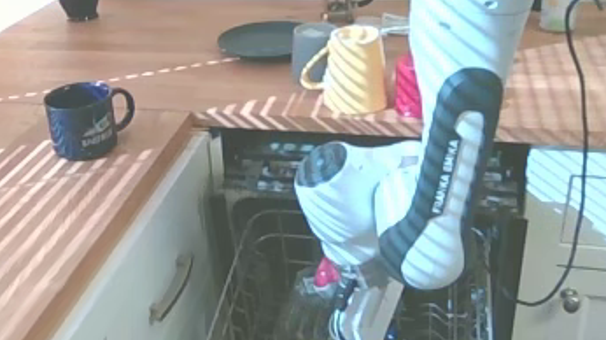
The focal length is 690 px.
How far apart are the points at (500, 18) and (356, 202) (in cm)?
26.9
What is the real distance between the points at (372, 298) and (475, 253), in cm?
18.4
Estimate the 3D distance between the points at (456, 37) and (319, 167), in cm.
23.1
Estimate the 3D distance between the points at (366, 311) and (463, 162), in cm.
27.7
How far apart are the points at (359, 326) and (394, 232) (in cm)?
18.2
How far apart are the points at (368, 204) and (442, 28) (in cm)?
24.7
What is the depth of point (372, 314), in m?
0.86
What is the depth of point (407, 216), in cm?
69.6
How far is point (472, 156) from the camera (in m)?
0.65
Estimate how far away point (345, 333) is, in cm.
82.8
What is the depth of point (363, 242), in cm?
81.2
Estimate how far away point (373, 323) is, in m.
0.85
